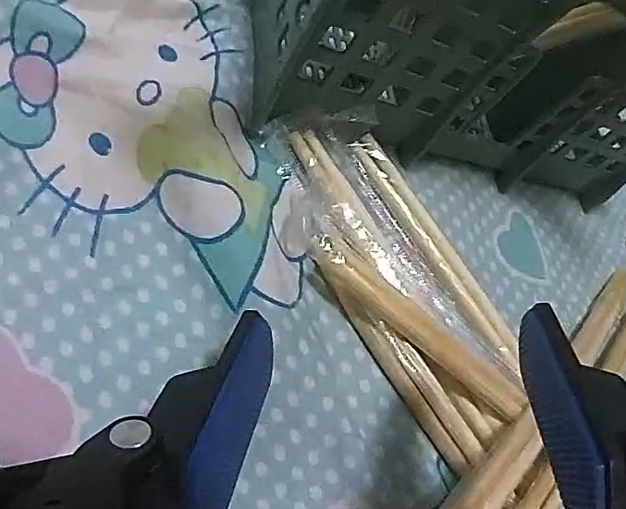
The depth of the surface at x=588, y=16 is six inches.
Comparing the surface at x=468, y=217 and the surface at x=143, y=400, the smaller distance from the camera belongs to the surface at x=143, y=400.
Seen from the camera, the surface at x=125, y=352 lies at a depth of five inches.
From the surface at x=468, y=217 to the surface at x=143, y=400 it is five inches.
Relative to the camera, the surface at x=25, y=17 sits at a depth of six inches.
